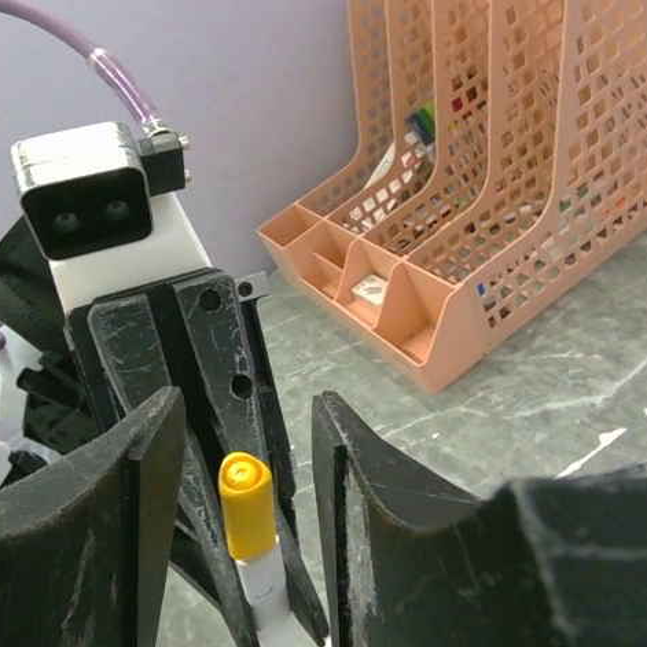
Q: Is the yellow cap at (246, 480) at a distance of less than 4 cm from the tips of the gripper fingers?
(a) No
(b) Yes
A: b
